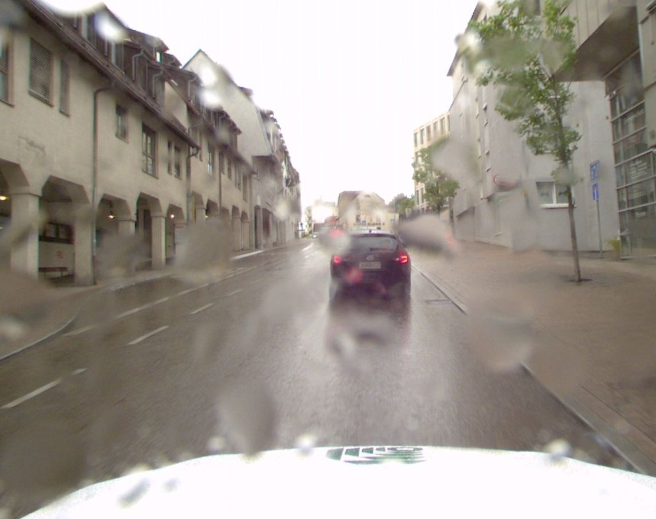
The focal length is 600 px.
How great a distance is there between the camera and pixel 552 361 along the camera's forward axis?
20.6ft

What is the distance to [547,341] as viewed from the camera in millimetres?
7318

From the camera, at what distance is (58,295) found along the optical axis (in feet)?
54.0

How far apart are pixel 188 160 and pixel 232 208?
1102 centimetres

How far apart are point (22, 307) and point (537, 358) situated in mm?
11838

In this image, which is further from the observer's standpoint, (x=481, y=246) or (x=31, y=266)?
(x=481, y=246)

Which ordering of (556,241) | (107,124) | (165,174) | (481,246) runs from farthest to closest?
(481,246) → (556,241) → (165,174) → (107,124)

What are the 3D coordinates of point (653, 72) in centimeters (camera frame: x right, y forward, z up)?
(693, 1200, 390)

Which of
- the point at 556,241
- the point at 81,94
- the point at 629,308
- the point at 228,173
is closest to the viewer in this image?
the point at 629,308

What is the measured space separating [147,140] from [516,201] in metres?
18.0

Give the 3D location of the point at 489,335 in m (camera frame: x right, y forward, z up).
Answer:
(2.25, 8.15, -1.02)

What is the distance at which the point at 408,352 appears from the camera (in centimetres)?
1203

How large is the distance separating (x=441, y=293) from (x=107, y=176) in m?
12.6

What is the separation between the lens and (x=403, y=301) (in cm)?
1220

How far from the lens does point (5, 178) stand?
1520 cm

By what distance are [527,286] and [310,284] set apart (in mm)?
5842

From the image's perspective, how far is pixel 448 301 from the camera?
12073 millimetres

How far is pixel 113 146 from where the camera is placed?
20665 mm

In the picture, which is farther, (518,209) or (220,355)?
(518,209)

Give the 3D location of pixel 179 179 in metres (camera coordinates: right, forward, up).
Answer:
(-6.84, 28.37, 3.77)

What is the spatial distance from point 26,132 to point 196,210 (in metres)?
17.9

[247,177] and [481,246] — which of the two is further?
[247,177]

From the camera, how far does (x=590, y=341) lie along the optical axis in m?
7.07
